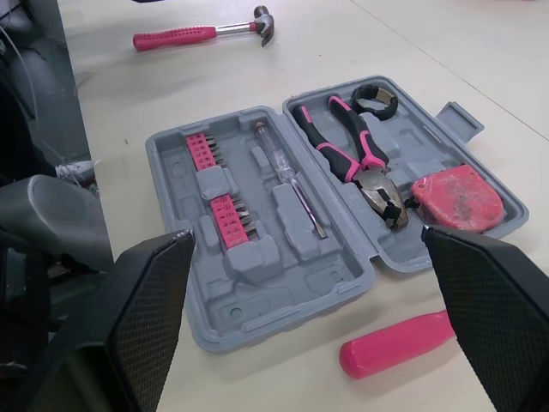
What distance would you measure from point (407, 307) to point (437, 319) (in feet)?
0.071

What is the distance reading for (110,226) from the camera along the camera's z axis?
26.1 centimetres

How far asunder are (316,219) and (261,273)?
0.193ft

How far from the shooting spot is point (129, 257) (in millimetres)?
72

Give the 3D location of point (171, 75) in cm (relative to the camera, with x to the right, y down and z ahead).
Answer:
(-12.5, -15.6, 39.1)

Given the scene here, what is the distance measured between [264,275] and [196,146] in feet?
0.445

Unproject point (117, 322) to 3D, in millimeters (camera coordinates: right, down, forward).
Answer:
(-28, 20, 58)

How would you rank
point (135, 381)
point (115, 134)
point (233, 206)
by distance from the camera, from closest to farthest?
point (135, 381), point (233, 206), point (115, 134)

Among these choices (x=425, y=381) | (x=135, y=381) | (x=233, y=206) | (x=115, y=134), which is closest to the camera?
(x=135, y=381)

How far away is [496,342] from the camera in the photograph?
7.0 cm

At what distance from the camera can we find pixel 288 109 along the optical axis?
32.2cm

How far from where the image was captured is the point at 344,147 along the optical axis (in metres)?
0.296

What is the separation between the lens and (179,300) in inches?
3.42

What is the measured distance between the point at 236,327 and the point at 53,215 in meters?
0.255

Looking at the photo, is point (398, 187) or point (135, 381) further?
point (398, 187)

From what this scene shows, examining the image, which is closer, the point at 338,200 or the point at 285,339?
the point at 285,339

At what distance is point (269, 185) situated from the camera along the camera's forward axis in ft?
0.890

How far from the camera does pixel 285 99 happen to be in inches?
14.07

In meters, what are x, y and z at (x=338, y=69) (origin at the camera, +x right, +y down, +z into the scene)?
(0.071, -0.165, 0.397)

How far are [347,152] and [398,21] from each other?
30.9 cm

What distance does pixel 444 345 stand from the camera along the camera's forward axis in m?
0.200

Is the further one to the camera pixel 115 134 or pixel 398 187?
pixel 115 134

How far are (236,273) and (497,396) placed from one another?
6.57 inches
